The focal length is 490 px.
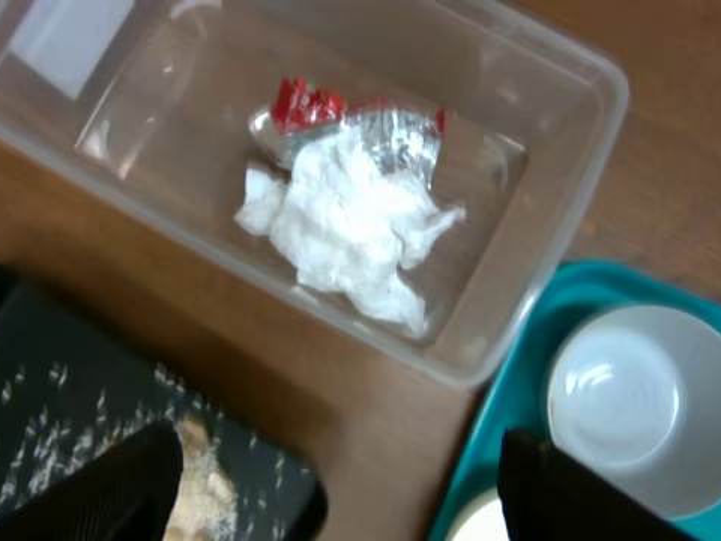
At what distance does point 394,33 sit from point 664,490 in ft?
1.06

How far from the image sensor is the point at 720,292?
0.34 metres

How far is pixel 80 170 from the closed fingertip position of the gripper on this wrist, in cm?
21.5

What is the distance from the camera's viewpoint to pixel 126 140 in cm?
34.1

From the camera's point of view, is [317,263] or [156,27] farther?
[156,27]

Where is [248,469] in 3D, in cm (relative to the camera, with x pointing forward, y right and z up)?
(31.5, -7.3, -13.0)

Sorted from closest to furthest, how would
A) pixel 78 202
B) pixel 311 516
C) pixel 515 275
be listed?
1. pixel 515 275
2. pixel 311 516
3. pixel 78 202

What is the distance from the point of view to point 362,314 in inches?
13.03

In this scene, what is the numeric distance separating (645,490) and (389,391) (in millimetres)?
164

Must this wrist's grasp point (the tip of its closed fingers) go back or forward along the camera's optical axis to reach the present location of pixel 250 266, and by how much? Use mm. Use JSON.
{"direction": "forward", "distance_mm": 145}

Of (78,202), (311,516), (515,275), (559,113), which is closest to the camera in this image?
(515,275)

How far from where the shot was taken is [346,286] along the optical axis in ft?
0.99

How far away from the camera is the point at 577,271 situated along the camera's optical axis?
32.4 centimetres

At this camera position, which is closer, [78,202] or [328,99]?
[328,99]

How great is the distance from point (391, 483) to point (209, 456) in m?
0.12

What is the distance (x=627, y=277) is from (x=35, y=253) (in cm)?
40.3

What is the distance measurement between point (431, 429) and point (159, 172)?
0.26 m

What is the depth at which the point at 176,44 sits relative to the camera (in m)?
0.35

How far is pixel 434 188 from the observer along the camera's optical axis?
0.34 metres

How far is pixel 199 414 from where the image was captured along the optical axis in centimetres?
31.8

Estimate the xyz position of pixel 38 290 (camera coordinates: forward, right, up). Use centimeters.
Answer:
(32.4, -22.1, -1.4)

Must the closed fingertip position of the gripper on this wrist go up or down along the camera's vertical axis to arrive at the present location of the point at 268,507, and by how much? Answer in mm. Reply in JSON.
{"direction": "down", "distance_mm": 120}

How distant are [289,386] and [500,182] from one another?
0.665ft

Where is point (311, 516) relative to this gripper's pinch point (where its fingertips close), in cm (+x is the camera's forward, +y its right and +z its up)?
(22.0, -2.7, -12.6)

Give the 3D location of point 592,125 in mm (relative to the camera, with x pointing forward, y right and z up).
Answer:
(262, 123, 77)

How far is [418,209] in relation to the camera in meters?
0.32
